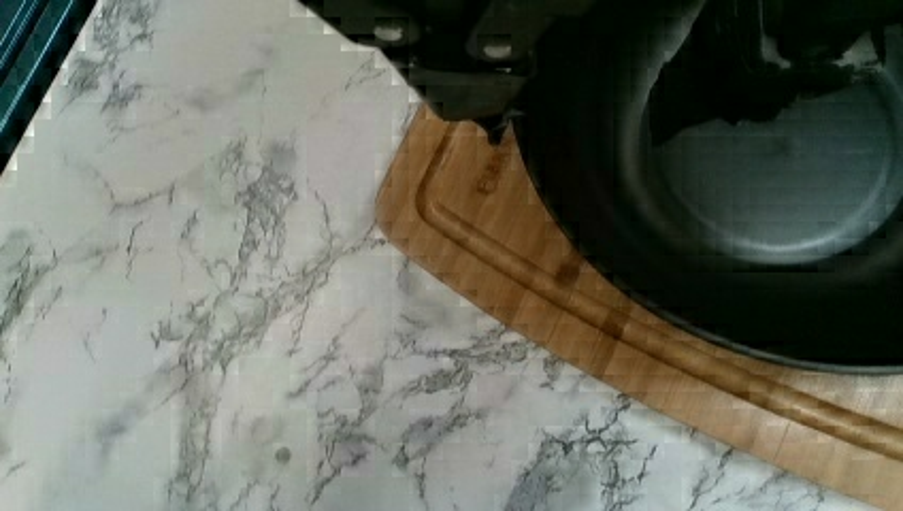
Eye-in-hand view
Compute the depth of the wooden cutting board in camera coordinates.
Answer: I'd say 251 mm.
